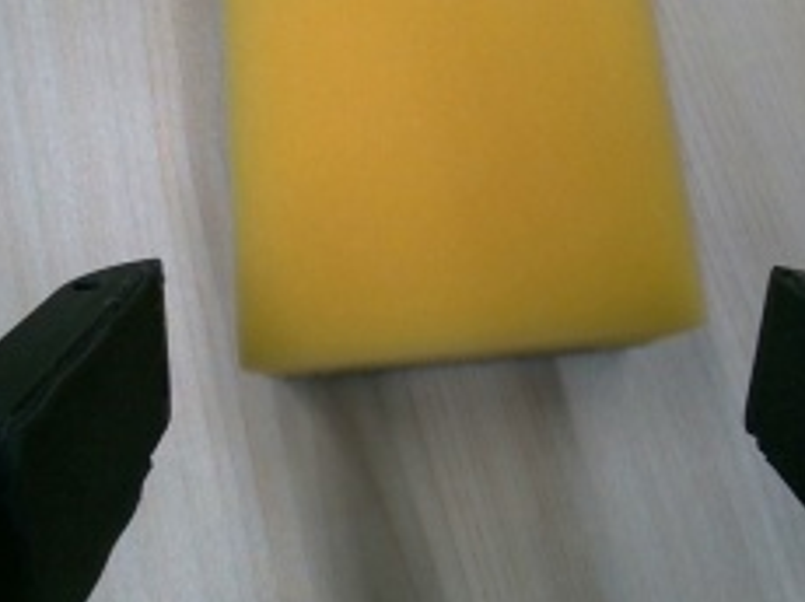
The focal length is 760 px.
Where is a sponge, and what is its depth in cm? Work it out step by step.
Position in the image: (460, 187)
Edges: (228, 101), (658, 81)
Size in the image = √((658 - 228)² + (101 - 81)²) = 430 px
True size ≈ 6.8 cm
Distance = focal length · true size / size in the image = 760 · 6.8 / 430 = 12.0 cm
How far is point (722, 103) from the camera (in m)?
0.154
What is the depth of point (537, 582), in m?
0.137
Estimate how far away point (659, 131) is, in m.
0.118
